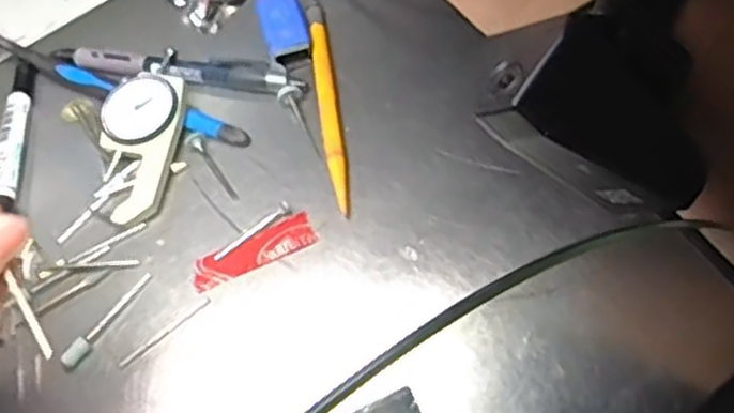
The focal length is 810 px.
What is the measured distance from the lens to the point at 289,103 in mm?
407

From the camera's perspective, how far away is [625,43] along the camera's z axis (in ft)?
0.674

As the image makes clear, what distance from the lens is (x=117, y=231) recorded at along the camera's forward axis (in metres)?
0.389

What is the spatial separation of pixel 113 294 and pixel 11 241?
9.2 centimetres

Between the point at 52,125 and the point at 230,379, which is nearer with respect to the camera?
the point at 230,379

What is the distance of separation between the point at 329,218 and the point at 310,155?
3.6cm

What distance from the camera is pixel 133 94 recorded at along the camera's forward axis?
40.8cm

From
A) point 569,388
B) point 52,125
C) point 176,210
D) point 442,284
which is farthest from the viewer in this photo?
point 52,125

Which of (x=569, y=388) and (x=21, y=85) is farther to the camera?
(x=21, y=85)

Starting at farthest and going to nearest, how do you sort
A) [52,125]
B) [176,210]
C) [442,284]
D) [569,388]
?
[52,125]
[176,210]
[442,284]
[569,388]

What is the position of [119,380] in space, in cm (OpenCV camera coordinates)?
(-10.1, 7.1, 35.6)

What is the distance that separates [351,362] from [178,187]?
0.122 metres

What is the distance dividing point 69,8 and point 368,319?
0.874 feet

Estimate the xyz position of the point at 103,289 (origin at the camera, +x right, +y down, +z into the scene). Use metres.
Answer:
(-0.115, 0.035, 0.377)

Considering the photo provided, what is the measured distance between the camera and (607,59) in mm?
200

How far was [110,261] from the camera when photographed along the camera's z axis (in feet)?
1.257

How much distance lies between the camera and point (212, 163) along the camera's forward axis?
0.402m

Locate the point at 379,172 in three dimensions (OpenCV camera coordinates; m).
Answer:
(0.006, -0.016, 0.385)

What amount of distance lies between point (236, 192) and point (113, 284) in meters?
0.067

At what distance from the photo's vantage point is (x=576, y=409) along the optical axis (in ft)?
1.050

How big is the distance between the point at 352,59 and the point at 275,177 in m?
0.077

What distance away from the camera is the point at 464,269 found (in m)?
0.358

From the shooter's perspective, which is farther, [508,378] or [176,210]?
[176,210]
